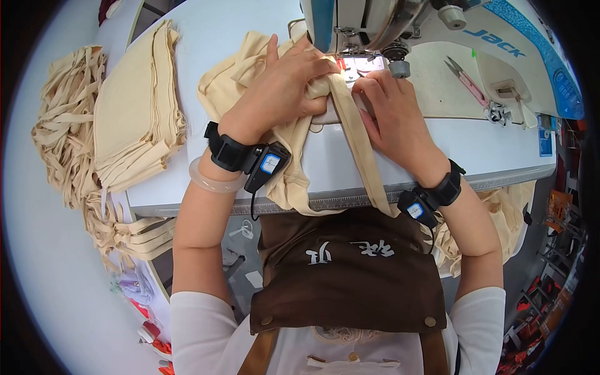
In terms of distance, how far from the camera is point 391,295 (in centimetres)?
16.5

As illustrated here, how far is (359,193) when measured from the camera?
0.270m

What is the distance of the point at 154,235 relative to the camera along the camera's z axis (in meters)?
0.407

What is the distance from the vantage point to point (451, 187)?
184 mm

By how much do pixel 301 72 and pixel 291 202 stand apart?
0.548ft

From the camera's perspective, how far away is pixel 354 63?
0.740 feet

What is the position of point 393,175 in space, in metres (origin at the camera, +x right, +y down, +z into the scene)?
(0.133, -0.013, 0.247)

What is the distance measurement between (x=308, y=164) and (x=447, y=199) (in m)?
0.197

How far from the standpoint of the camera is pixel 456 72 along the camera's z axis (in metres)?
0.189

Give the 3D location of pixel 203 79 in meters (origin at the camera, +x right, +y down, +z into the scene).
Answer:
(-0.145, -0.161, 0.235)

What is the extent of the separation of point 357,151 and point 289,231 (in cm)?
25.8

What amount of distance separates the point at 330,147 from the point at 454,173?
0.174 metres

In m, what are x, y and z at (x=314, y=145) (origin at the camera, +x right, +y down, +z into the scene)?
(0.020, -0.054, 0.260)

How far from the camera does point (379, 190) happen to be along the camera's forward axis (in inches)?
9.92

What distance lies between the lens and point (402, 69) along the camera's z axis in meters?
0.112

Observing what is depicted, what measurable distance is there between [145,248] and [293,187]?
0.461 metres

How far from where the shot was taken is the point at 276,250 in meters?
0.423

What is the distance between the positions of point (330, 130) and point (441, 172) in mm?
158
